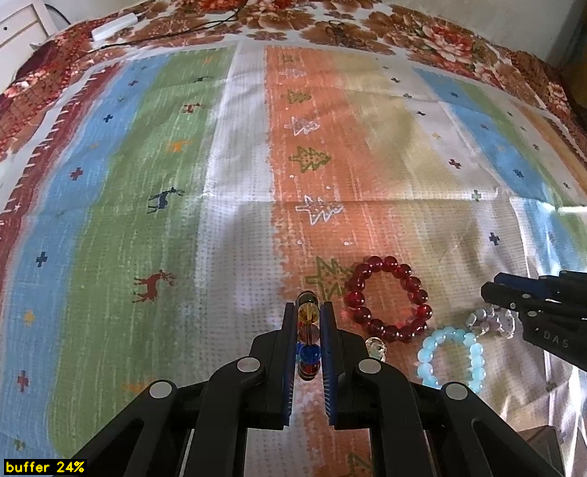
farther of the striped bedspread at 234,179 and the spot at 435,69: The spot at 435,69.
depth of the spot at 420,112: 384 mm.
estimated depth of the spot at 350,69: 442 mm.
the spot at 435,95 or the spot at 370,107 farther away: The spot at 435,95.
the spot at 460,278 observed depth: 228 mm.
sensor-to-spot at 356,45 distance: 543 mm.
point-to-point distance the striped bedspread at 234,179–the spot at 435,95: 425 mm.
